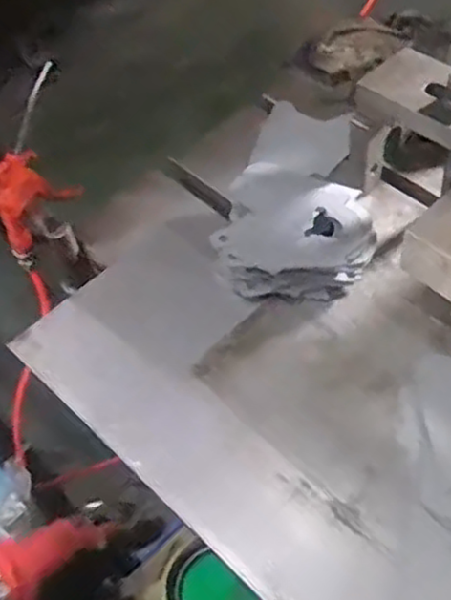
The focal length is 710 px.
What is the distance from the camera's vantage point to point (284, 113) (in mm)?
875

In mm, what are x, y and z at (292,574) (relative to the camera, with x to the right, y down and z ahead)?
(53, 208, 561)

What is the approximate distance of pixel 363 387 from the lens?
0.633 metres

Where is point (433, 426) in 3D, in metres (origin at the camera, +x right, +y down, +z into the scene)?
(0.170, 0.103, 0.577)

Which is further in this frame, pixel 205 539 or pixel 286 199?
pixel 286 199

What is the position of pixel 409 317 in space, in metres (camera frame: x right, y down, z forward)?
(0.179, 0.016, 0.680)

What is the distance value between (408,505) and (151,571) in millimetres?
232

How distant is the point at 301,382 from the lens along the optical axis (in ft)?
2.131

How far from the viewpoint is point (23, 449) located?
1.184 m

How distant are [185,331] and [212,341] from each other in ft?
0.093

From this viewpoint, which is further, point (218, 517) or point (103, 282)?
point (103, 282)

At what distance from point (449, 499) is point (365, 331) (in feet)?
0.591

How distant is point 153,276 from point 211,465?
0.203 metres

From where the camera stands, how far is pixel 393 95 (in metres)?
0.651

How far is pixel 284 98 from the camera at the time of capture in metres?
0.906

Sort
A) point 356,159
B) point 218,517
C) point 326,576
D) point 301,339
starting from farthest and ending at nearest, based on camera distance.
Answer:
point 356,159 > point 301,339 > point 218,517 > point 326,576

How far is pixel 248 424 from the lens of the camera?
0.640m

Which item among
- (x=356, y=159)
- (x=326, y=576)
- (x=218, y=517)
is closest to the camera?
(x=326, y=576)

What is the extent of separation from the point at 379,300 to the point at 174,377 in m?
0.212

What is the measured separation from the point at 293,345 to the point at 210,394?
3.51 inches

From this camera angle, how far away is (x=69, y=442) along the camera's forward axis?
1.248m

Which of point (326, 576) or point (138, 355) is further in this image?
point (138, 355)

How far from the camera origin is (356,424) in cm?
61.3
